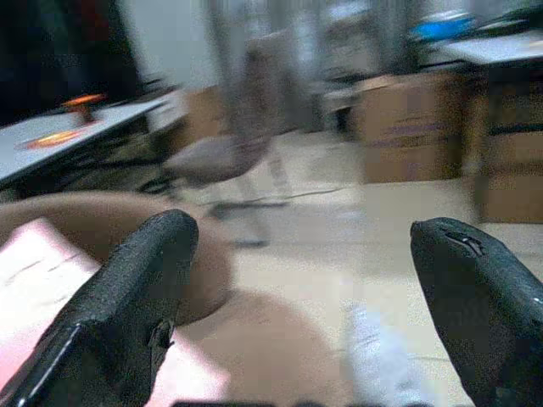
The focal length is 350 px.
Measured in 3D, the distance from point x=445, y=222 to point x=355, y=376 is 23.2 in.
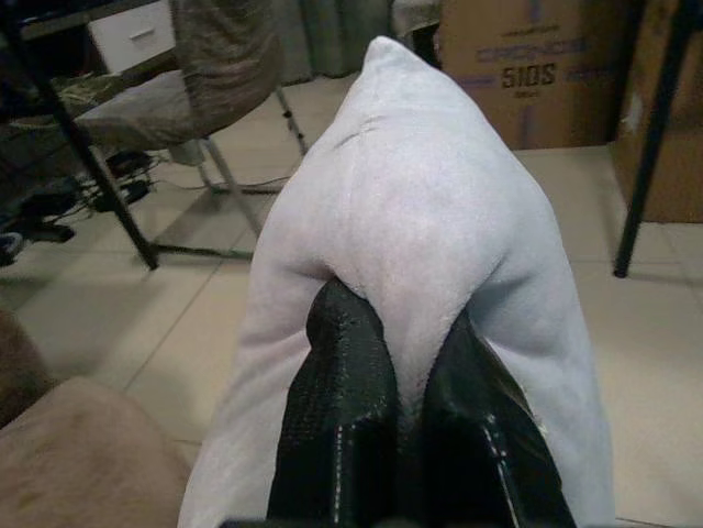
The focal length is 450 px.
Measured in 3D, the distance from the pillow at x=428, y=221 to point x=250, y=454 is 3.0 in.
